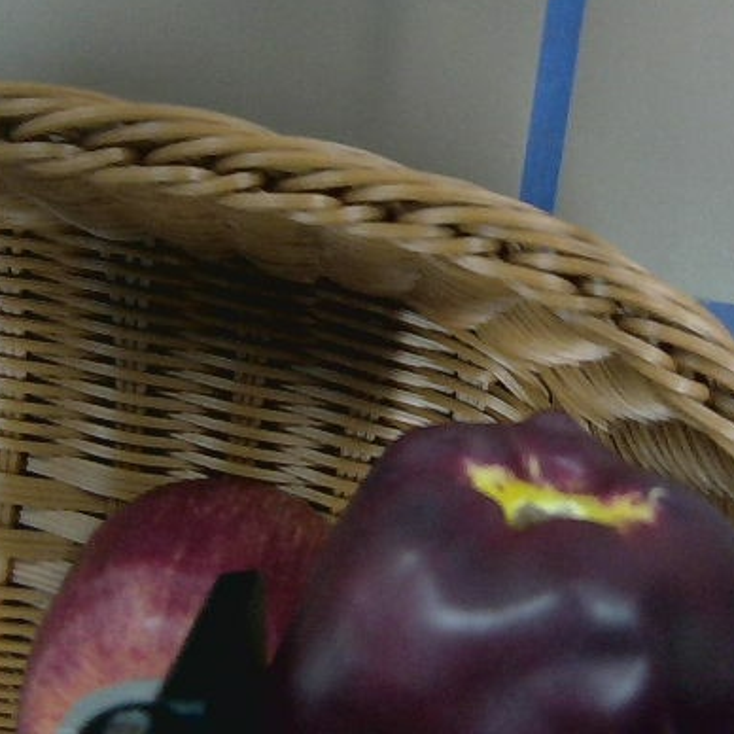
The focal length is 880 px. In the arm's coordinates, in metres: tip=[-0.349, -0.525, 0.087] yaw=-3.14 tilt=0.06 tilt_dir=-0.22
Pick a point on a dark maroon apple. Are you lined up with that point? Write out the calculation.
Dark maroon apple: pixel (513, 581)
Where the gripper would land: (496, 596)
Error right in the picture ≈ 0.002 m
Error up in the picture ≈ 0.019 m
Picture right, in the arm's axes = (cos(yaw), sin(yaw)) = (cos(-3.14), sin(-3.14)) = (-1.000, -0.002)
Picture up, in the arm's axes = (-sin(yaw), cos(yaw)) = (0.002, -1.000)
Move = error right × picture right + error up × picture up = 0.002 × (-1.000, -0.002) + 0.019 × (0.002, -1.000) = (-0.002, -0.019) m
Target = tip + move = (-0.349, -0.525) + (-0.002, -0.019) = (-0.351, -0.544) m
Length of the move = √((-0.002)² + (-0.019)²) = 0.019 m
Lined up (within 0.02 m)? 0.019 < 0.02, so yes
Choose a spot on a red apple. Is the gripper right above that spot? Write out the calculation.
Red apple: pixel (122, 611)
Where the gripper would land: (496, 596)
Error right in the picture ≈ -0.080 m
Error up in the picture ≈ -0.014 m
Picture right, in the arm's axes = (cos(yaw), sin(yaw)) = (cos(-3.14), sin(-3.14)) = (-1.000, -0.002)
Picture up, in the arm's axes = (-sin(yaw), cos(yaw)) = (0.002, -1.000)
Move = error right × picture right + error up × picture up = -0.080 × (-1.000, -0.002) + (-0.014) × (0.002, -1.000) = (0.080, 0.014) m
Target = tip + move = (-0.349, -0.525) + (0.080, 0.014) = (-0.269, -0.511) m
Length of the move = √(0.080² + 0.014²) = 0.081 m
Lined up (within 0.02 m)? 0.081 ≥ 0.02, so no
